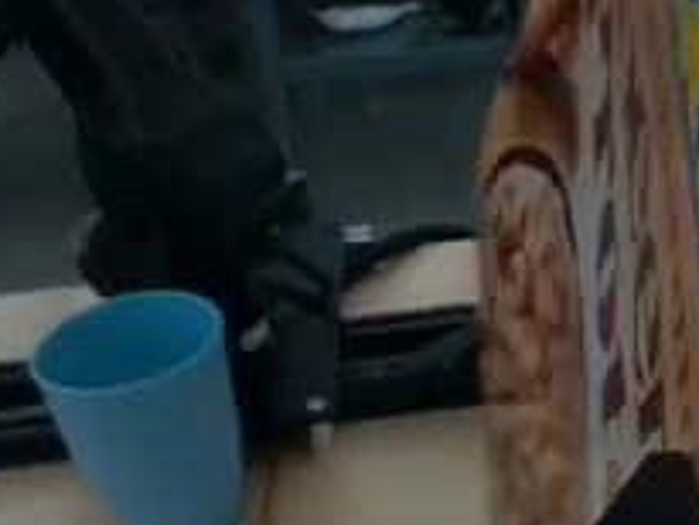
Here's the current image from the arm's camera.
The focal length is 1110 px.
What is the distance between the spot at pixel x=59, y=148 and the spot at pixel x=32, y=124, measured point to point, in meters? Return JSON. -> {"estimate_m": 0.262}
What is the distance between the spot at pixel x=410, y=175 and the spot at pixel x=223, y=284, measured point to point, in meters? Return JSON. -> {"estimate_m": 2.306}
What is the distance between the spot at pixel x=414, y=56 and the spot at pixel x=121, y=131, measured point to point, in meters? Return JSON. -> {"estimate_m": 2.028}
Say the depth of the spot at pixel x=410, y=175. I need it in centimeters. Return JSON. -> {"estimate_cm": 285.8}
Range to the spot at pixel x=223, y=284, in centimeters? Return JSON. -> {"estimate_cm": 57.5}
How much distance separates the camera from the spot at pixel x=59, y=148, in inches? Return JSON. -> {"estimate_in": 129.1}
